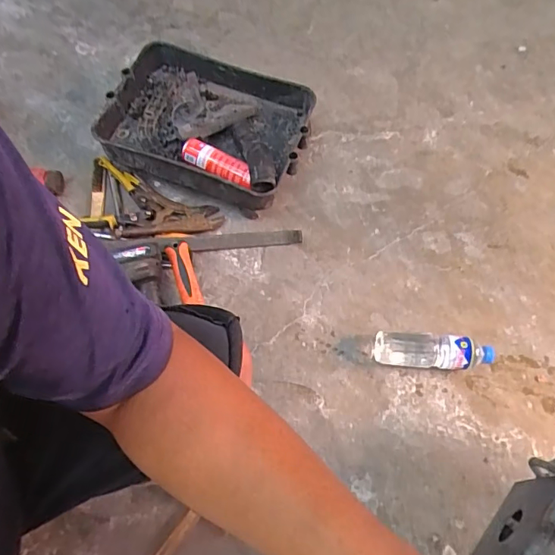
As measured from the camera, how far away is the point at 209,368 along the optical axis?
0.361 meters

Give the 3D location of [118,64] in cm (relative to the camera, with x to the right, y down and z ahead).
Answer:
(-37.2, -50.0, 114.0)

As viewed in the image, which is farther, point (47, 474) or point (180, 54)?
point (180, 54)

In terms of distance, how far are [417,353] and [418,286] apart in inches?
6.06

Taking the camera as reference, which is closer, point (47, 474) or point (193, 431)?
point (193, 431)

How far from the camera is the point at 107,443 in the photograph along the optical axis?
0.469 meters

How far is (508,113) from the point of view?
115.1 centimetres

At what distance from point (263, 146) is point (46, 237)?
2.246 ft

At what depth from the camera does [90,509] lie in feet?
2.561

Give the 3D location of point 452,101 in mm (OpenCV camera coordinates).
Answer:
(411, -412, 1144)

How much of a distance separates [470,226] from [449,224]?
0.043 meters

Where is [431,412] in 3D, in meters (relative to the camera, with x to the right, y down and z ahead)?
(0.276, 0.242, 0.871)

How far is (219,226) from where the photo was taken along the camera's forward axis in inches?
38.86

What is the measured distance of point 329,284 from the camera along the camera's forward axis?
952 millimetres

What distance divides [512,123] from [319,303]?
662mm

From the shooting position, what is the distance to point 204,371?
14.02 inches

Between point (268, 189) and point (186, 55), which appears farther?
point (186, 55)

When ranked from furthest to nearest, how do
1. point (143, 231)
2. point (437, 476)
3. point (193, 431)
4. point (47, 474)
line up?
point (143, 231)
point (437, 476)
point (47, 474)
point (193, 431)

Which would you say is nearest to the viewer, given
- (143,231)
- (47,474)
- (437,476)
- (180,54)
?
(47,474)

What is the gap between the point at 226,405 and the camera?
342 millimetres

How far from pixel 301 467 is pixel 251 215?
0.721 metres

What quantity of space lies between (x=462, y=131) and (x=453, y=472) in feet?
2.502

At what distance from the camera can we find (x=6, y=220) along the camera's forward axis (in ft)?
0.793
